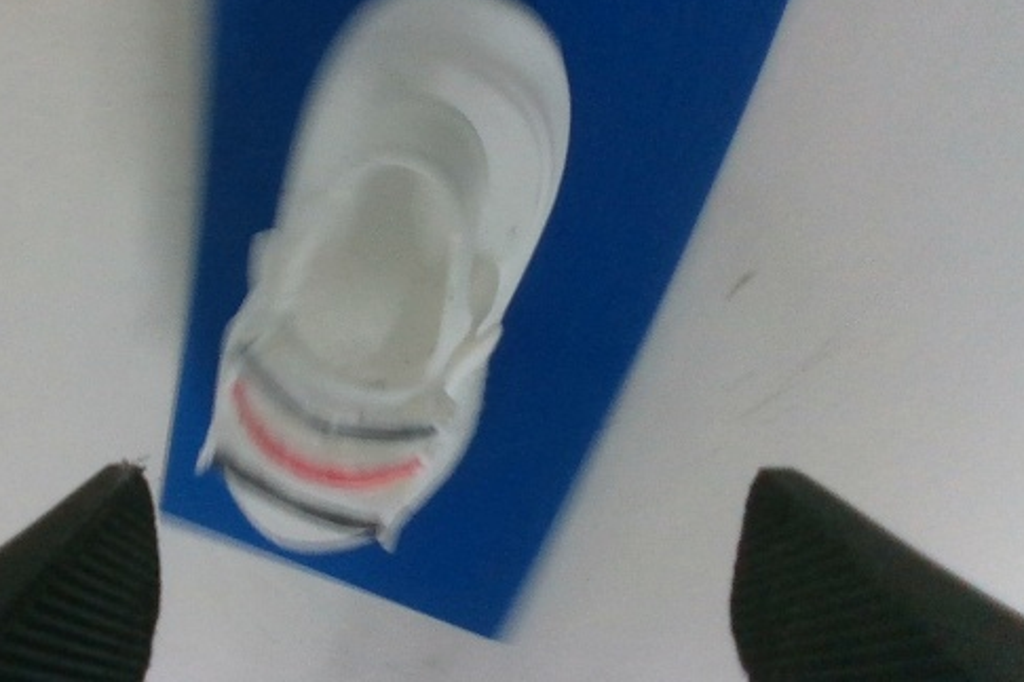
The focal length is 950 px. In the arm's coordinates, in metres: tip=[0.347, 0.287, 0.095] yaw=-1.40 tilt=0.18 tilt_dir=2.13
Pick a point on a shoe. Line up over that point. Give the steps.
Shoe: pixel (397, 283)
Where the gripper would land: (479, 317)
Error right in the picture ≈ -0.016 m
Error up in the picture ≈ 0.006 m
Picture right, in the arm's axes = (cos(yaw), sin(yaw)) = (cos(-1.40), sin(-1.40)) = (0.170, -0.985)
Picture up, in the arm's axes = (-sin(yaw), cos(yaw)) = (0.985, 0.170)
Move = error right × picture right + error up × picture up = -0.016 × (0.170, -0.985) + 0.006 × (0.985, 0.170) = (0.003, 0.017) m
Target = tip + move = (0.347, 0.287) + (0.003, 0.017) = (0.350, 0.304) m
Distance to move = √(0.003² + 0.017²) = 0.017 m
Lined up to begin with (within 0.02 m)? 0.017 < 0.02, so yes
